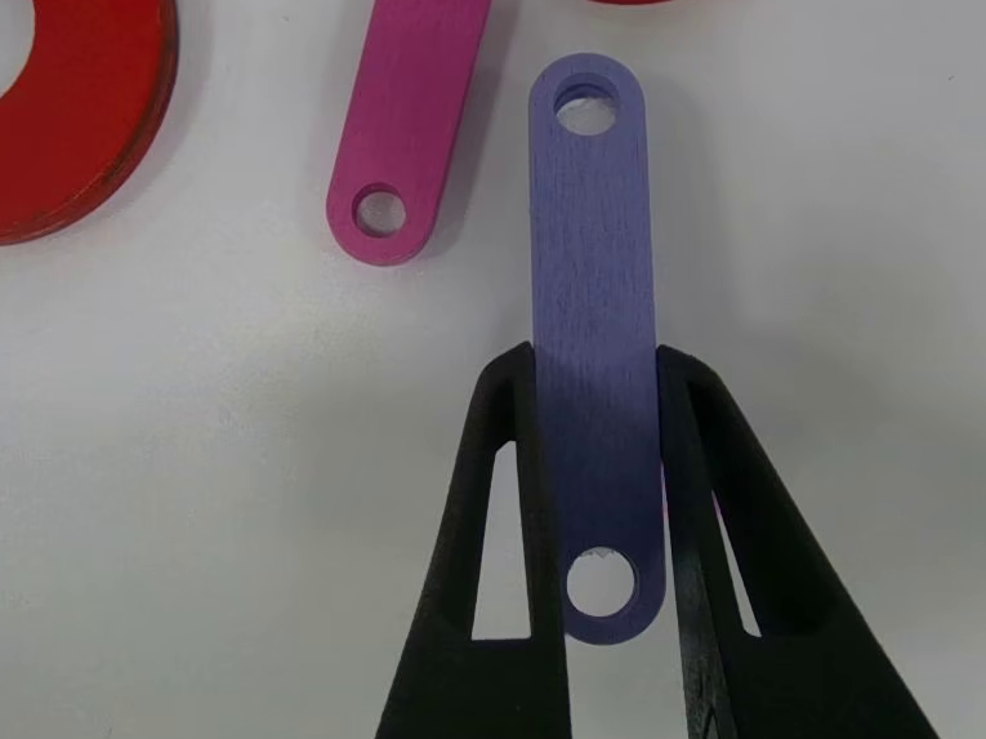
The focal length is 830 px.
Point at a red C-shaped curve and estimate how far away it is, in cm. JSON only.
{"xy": [34, 159], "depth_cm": 13.2}
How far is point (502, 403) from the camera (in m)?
0.112
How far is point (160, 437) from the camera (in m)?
0.143
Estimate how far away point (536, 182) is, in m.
0.117
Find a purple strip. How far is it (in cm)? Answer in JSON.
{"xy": [589, 168], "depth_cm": 11.7}
